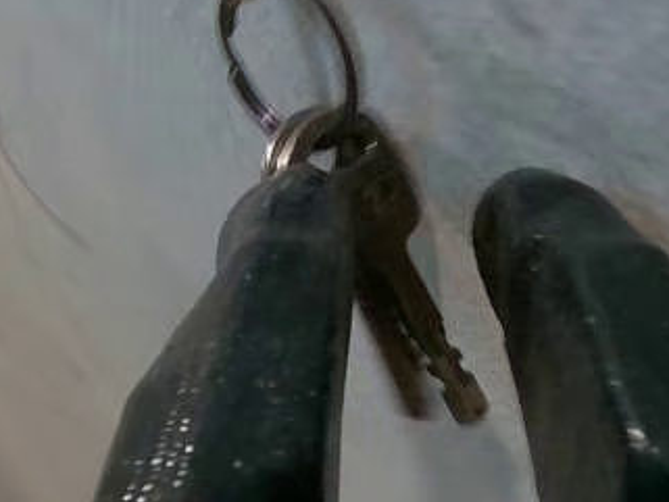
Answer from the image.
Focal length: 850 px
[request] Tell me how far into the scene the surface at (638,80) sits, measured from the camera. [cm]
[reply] 8.3 cm.
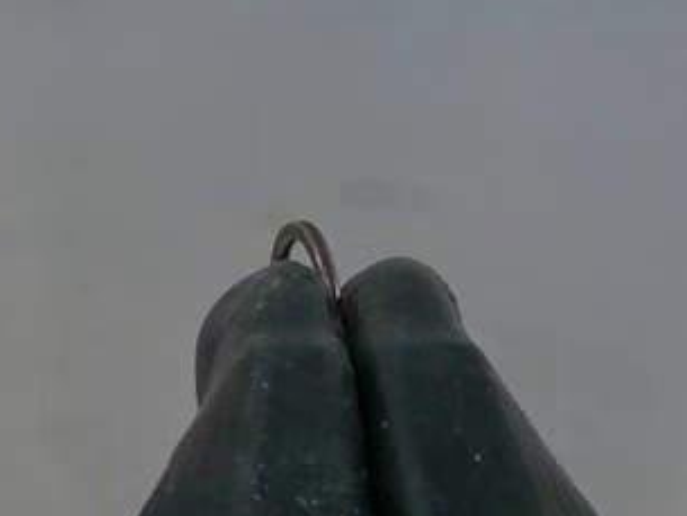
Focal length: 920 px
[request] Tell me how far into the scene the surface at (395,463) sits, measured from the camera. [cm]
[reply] 6.5 cm.
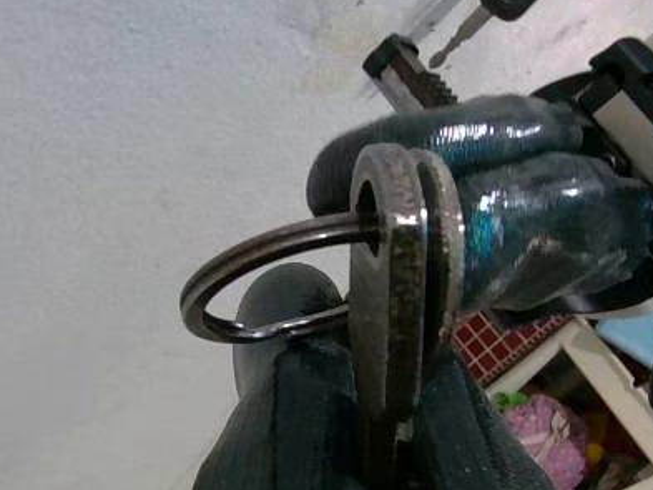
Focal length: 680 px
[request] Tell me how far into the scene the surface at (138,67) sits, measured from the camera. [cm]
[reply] 29.8 cm.
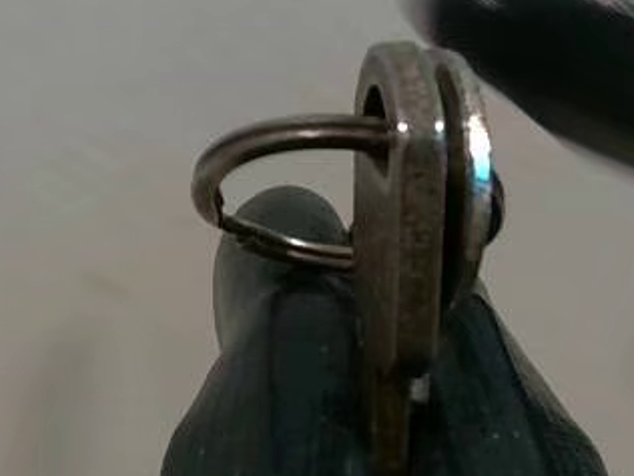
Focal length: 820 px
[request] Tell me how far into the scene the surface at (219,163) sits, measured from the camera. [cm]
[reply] 8.4 cm.
